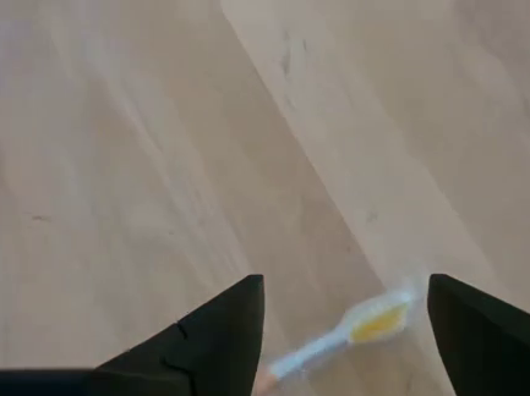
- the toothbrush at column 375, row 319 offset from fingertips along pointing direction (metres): 0.048
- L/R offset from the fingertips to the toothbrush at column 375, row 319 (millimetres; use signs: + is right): 19
